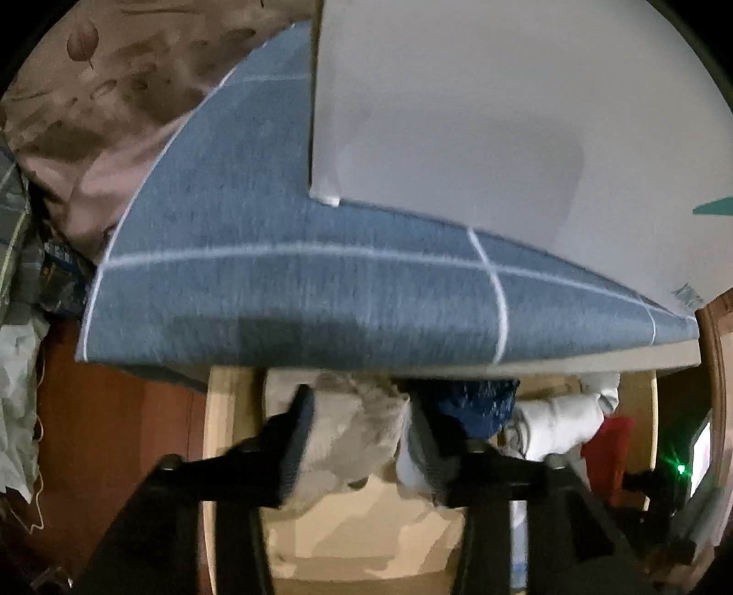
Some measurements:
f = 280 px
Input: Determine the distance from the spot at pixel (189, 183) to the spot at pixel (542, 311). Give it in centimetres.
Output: About 12.2 centimetres
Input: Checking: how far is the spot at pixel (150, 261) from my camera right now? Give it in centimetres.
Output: About 6.2 centimetres
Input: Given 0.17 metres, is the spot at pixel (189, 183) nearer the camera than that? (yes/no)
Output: Yes
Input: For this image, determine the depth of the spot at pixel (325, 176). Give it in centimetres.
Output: About 7.4 centimetres
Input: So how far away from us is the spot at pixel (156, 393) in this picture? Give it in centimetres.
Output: About 42.8 centimetres
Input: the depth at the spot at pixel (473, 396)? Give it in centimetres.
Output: About 17.1 centimetres
